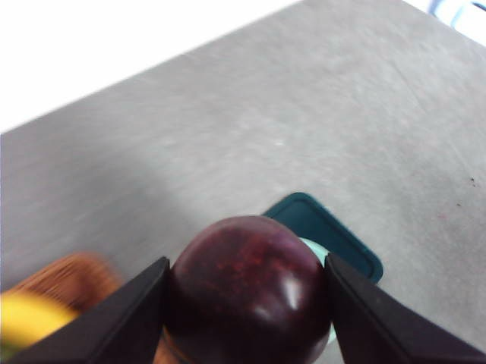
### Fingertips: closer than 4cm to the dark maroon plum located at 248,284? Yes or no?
yes

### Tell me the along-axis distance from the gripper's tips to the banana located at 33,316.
15.5cm

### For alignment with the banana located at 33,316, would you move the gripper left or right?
left

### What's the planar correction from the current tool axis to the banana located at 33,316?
left by 20.4cm, then down by 16.1cm

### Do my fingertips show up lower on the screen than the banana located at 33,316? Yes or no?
no

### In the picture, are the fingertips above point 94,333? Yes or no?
yes

